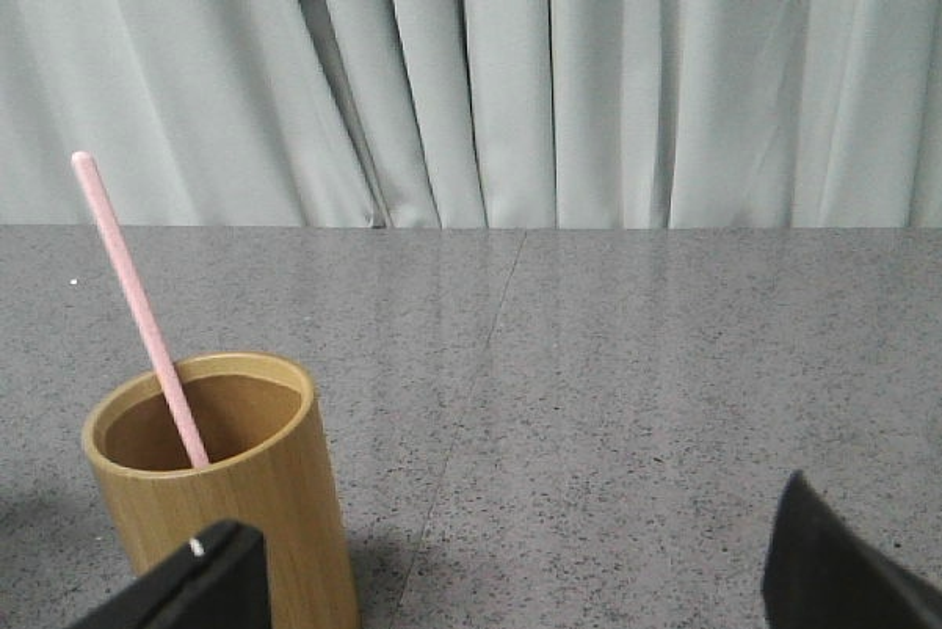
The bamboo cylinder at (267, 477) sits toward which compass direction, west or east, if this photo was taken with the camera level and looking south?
East
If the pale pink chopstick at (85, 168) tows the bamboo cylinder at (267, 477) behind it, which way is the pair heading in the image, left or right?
Left
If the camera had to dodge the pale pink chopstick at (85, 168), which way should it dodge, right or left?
Right
